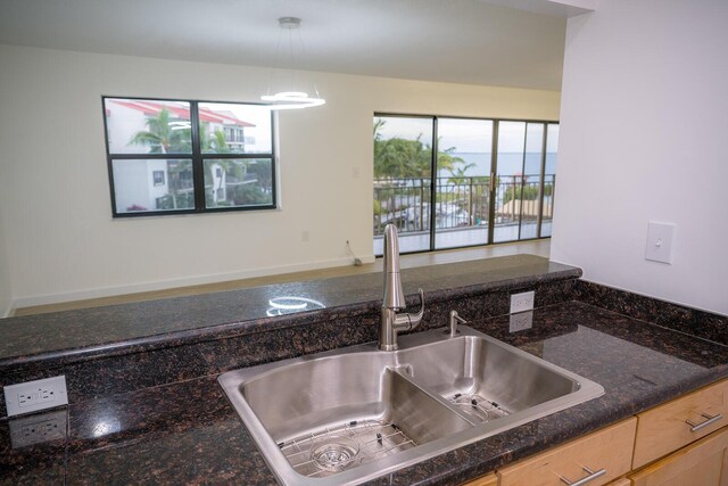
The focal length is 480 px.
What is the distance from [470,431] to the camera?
0.96 meters

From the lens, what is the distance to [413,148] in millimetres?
6953

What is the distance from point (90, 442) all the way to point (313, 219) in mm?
5205

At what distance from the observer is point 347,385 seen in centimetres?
134

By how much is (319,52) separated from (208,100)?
1.43m

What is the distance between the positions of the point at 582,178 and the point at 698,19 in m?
0.61

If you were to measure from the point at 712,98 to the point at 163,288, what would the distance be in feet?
16.9

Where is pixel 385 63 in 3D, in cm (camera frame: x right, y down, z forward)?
(23, -198, 530)

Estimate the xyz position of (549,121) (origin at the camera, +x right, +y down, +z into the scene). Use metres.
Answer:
(3.09, -2.02, 8.00)

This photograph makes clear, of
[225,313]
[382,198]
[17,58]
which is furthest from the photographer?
[382,198]

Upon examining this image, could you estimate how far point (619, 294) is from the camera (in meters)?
1.74

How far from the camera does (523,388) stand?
136cm

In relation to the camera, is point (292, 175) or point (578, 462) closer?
point (578, 462)

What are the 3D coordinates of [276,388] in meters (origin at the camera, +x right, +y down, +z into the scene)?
(-0.23, 0.38, 1.25)

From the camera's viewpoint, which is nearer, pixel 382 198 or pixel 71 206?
pixel 71 206

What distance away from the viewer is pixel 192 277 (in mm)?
5484

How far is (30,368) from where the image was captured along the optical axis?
1052 mm

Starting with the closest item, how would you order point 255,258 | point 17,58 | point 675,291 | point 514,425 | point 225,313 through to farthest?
point 514,425
point 225,313
point 675,291
point 17,58
point 255,258

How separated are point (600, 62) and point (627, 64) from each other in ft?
0.36

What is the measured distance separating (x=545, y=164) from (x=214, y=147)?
552 centimetres

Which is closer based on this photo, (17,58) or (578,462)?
(578,462)

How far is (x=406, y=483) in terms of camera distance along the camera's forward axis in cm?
81

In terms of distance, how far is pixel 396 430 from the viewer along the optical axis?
1289mm
